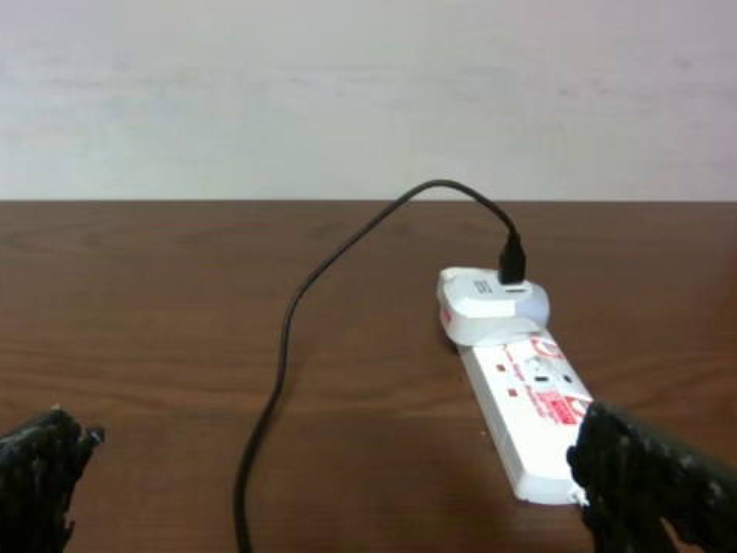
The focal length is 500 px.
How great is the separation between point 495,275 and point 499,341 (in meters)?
0.048

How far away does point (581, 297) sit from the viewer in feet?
1.522

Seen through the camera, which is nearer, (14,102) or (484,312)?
(484,312)

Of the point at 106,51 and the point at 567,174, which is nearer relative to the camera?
the point at 106,51

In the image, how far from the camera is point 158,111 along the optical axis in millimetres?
546

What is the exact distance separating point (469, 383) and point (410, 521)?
0.117m

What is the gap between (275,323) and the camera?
40.2 cm

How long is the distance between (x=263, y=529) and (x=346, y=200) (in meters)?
0.434

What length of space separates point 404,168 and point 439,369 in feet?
1.037

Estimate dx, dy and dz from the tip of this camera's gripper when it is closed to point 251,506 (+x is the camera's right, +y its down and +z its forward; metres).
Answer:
(-0.053, 0.090, 0.170)

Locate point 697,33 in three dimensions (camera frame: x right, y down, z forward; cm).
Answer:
(34.7, -25.8, 56.1)

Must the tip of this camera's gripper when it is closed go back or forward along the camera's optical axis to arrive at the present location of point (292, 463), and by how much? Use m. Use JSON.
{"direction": "forward", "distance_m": 0.194}

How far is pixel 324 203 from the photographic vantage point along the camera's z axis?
0.611 metres

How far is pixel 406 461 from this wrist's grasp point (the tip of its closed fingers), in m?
0.216

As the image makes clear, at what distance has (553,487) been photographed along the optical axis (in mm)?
273

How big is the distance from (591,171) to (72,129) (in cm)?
62.3

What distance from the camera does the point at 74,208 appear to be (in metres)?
0.581

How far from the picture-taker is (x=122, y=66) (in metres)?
0.517

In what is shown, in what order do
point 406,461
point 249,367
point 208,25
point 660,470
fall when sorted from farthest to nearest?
point 208,25
point 249,367
point 406,461
point 660,470

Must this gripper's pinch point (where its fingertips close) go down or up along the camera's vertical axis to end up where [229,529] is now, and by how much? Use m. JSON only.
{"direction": "down", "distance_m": 0.097}

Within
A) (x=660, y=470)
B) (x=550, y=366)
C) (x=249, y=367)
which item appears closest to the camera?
(x=660, y=470)

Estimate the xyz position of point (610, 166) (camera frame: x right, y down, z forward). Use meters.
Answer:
(0.291, -0.134, 0.635)

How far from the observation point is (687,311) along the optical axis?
17.94 inches

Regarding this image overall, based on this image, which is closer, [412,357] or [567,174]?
[412,357]

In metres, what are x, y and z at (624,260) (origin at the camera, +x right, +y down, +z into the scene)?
(0.254, -0.016, 0.527)

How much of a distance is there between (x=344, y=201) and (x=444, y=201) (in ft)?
0.403

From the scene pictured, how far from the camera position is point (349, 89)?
0.558 metres
